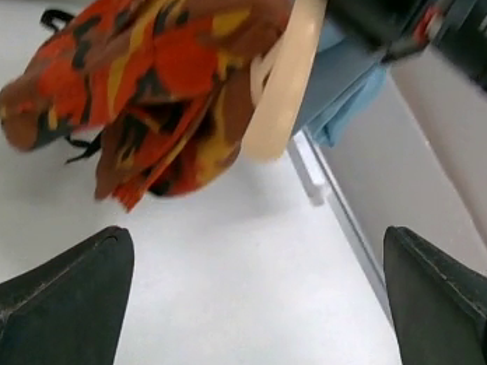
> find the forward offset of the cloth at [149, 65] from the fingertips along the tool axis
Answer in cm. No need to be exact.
23 cm.
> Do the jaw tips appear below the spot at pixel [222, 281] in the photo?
No.
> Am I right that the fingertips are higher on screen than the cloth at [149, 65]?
No.
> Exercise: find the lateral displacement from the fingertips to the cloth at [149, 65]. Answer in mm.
87 mm left.
